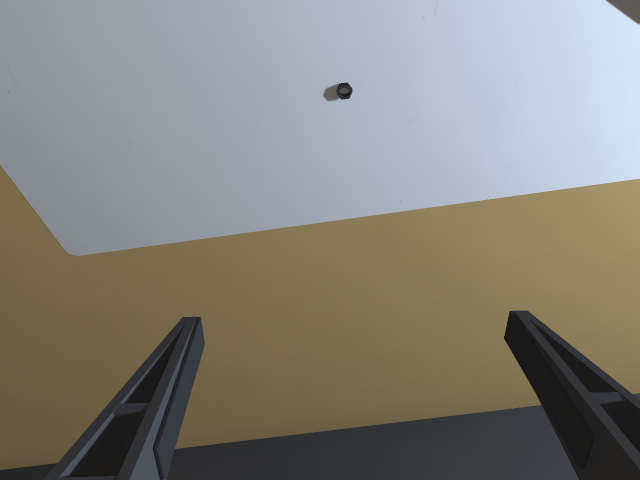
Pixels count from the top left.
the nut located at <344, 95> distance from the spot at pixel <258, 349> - 12.7 in
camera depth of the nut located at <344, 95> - 13.1 in
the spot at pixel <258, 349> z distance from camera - 21.6 in
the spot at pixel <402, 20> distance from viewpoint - 11.8 in
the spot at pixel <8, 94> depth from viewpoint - 12.9 in
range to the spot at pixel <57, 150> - 14.2 in
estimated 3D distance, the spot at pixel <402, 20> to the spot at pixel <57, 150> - 10.4 in
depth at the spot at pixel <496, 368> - 23.1 in
